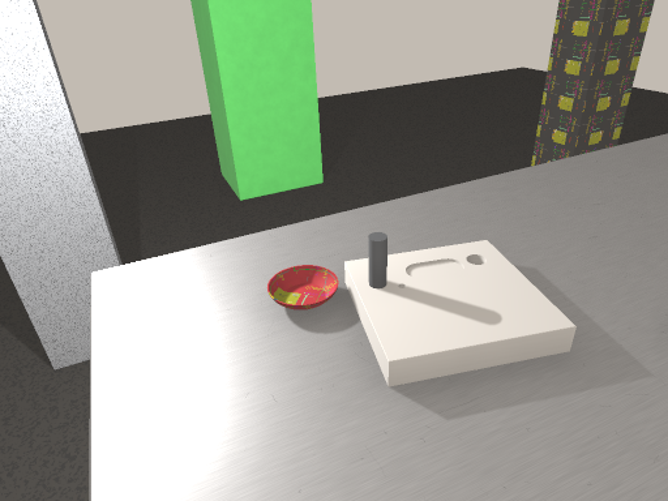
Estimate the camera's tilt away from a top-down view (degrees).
60
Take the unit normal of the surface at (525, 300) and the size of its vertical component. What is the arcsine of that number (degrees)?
90
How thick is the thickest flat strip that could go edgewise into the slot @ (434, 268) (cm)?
4
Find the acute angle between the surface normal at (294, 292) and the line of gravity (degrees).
2
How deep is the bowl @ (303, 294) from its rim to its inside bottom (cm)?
2
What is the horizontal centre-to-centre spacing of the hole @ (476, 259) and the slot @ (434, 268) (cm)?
6
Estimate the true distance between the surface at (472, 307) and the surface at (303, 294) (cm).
21
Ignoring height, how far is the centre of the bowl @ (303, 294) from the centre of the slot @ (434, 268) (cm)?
17
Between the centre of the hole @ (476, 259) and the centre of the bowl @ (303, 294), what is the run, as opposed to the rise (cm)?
22
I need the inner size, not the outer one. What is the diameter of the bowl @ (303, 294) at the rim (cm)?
9
